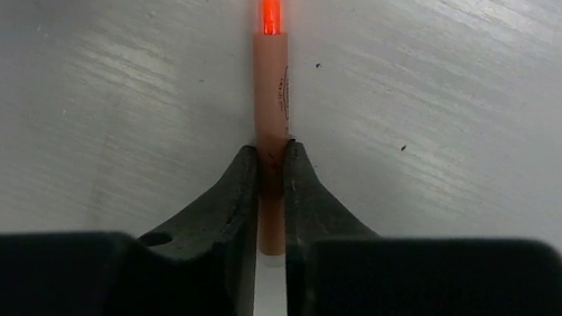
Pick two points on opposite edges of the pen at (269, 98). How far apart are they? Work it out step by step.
Real span ~ 1.1 cm
Edge pixels: (254, 99), (287, 98)
Span in the image = sqrt((287 - 254)**2 + (99 - 98)**2) = 33 px
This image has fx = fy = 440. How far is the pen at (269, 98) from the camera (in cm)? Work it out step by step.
Distance from the camera = focal length * real span / span in the image = 440 * 1.1 / 33 = 14.7 cm
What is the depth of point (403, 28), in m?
0.142
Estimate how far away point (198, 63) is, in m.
0.143
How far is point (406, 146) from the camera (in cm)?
15.2
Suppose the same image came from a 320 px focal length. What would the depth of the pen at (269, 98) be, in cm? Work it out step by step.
Distance from the camera = focal length * real span / span in the image = 320 * 1.1 / 33 = 10.7 cm
